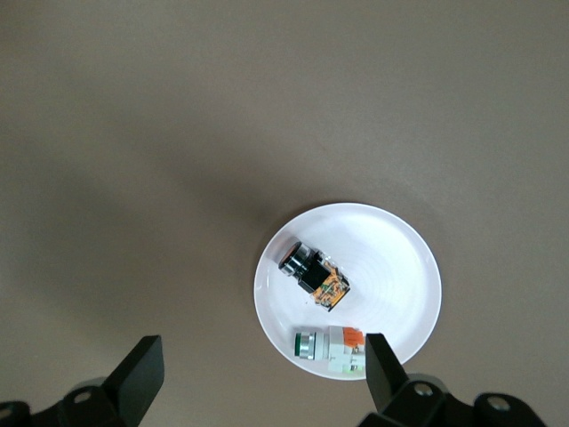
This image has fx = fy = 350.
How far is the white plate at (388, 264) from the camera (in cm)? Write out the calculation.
Real span ≈ 18.4 cm
Edge pixels: (262, 324), (432, 256)
Span in the image = √((432 - 262)² + (324 - 256)²) = 183 px
Distance from the camera = focal length × real span / span in the image = 350 × 18.4 / 183 = 35.2 cm
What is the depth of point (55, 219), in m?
0.379
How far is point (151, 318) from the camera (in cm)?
38.5
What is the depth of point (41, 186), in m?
0.375
